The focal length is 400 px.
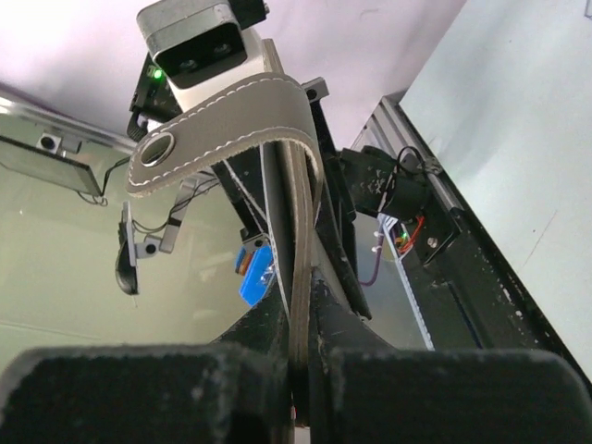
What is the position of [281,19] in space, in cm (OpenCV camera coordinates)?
(-2.5, -35.7, 70.2)

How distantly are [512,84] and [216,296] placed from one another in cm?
125.9

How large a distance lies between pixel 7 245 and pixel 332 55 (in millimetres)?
1157

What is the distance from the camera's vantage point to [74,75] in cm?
73.4

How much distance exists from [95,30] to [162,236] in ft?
1.509

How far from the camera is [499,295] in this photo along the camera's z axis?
42.6 cm

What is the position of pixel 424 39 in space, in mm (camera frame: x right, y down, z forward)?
(240, -342, 737)

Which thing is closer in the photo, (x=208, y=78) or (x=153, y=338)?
(x=208, y=78)

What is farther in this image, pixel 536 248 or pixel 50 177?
pixel 50 177

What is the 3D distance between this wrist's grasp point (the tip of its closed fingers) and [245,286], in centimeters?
79.5

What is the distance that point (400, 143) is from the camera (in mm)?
706

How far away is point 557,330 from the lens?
1.176ft

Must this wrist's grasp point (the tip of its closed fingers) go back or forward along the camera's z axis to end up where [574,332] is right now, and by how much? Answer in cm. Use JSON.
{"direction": "forward", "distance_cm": 19.4}

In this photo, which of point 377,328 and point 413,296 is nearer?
point 413,296

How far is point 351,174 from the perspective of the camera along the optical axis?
52.3cm

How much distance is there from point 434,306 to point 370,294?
15.6cm

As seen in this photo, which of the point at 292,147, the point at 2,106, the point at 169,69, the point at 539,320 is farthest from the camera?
the point at 2,106

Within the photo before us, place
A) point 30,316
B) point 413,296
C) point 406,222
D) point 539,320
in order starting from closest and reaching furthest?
point 539,320 → point 413,296 → point 406,222 → point 30,316

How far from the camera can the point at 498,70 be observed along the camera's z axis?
532 mm

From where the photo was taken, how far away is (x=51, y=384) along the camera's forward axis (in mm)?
33

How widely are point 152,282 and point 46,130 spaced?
0.757 m

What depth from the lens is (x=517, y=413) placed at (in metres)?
0.030

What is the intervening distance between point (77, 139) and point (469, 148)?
28.64 inches

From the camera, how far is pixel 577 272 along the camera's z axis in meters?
0.357

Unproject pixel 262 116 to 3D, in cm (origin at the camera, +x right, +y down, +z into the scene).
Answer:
(-0.9, -2.7, 10.3)

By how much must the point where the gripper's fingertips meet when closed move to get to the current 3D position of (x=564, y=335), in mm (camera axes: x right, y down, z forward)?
(240, 84, 201)

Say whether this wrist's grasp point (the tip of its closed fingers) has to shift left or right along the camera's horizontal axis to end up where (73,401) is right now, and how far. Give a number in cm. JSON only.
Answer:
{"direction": "left", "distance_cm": 2.0}
